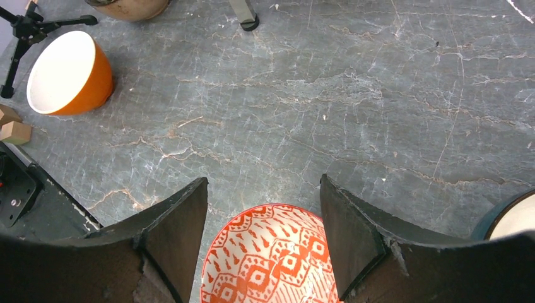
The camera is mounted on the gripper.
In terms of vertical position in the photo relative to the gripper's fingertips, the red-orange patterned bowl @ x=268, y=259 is further down.
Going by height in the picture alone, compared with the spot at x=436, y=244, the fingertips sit higher.
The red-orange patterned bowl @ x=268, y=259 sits 0.085 metres from the gripper's fingertips.
